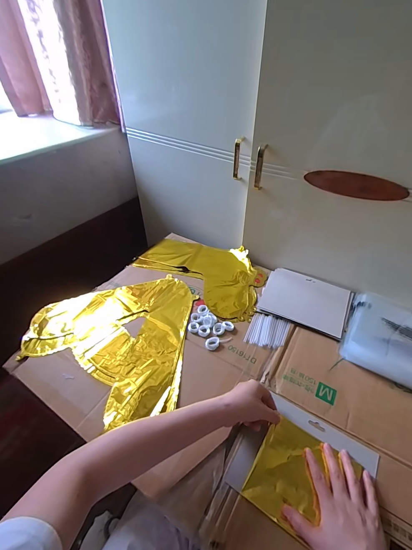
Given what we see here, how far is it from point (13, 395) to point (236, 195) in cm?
115.0

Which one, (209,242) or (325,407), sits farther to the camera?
(209,242)

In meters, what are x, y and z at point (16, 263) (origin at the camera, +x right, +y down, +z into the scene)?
(-0.630, -0.038, 0.874)

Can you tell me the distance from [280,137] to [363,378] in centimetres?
56.6

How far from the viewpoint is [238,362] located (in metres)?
0.55

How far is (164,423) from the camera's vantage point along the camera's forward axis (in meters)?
0.37

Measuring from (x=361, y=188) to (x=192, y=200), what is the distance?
2.201ft

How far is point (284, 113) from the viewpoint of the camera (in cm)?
60.9

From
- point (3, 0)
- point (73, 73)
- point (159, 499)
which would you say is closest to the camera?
point (159, 499)

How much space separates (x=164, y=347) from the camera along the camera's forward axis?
1.886 feet

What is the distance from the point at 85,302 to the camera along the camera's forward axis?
2.259 ft

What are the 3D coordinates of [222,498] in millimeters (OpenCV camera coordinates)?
(25, 337, 397)

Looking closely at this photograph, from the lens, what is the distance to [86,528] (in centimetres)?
60.3

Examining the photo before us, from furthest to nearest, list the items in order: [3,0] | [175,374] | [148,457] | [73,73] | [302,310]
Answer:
[3,0]
[73,73]
[302,310]
[175,374]
[148,457]

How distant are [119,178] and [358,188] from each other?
889 millimetres

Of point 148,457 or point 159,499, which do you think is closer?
point 148,457

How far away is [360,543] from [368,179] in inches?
23.15

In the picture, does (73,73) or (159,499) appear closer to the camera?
(159,499)

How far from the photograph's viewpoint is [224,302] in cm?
67.3

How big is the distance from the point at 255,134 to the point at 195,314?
0.44 m

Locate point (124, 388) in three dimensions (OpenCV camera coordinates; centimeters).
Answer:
(-15.8, 21.9, 50.7)

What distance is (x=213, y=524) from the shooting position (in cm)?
37.7

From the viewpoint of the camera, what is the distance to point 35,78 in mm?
1267
